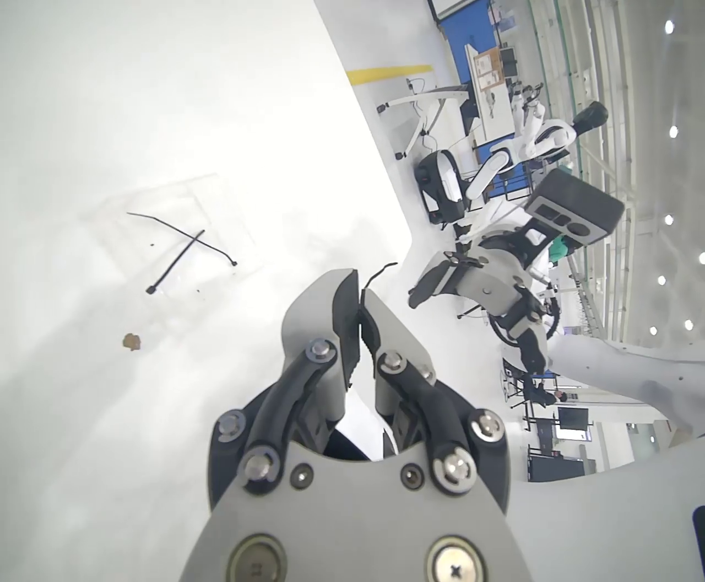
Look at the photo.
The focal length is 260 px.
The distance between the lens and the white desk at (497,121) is 1938 mm.
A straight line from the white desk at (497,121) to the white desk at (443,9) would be 3755 mm long.
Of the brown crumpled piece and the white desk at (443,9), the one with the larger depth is the white desk.
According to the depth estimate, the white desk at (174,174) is 236 mm from the camera.
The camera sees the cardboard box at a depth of 1686 mm.
